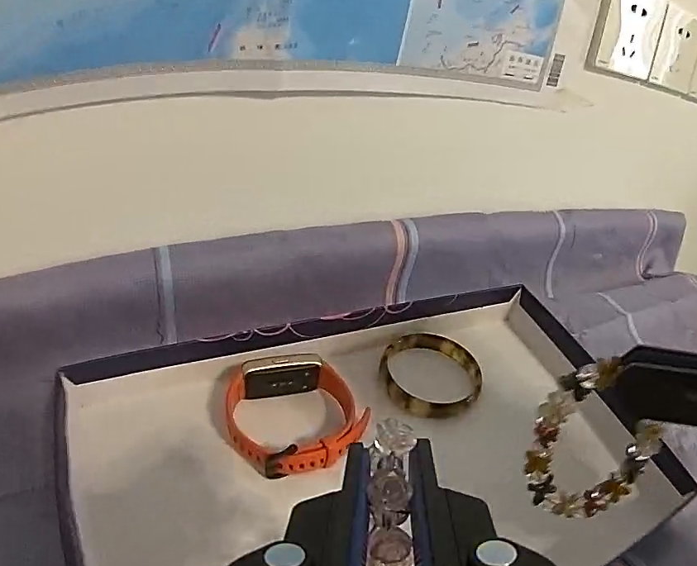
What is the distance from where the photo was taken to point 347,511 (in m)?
0.092

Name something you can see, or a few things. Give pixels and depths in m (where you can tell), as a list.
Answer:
- brown spotted bangle (429, 377)
- orange watch band (288, 416)
- clear bead bracelet (390, 506)
- white tray (149, 522): 0.198 m

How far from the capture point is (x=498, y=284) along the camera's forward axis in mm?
419

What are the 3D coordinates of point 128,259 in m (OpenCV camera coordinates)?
(-0.135, -0.017, 0.292)

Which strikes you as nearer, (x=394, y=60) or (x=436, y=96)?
(x=394, y=60)

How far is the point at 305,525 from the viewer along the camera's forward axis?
8.9 cm

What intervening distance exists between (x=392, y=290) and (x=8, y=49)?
0.301m

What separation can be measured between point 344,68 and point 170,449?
0.778ft

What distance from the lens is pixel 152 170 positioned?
280 mm

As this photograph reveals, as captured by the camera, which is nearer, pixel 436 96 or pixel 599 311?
pixel 436 96

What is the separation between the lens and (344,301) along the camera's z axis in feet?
1.174

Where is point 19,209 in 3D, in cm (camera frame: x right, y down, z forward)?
(-19.3, -4.7, 25.1)

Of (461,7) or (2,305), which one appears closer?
(2,305)

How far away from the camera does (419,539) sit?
0.081m

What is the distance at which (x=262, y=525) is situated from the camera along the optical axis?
0.207 m

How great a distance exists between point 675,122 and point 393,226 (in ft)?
1.181

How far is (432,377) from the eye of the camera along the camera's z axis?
0.298m

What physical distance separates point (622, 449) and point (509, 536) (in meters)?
0.099
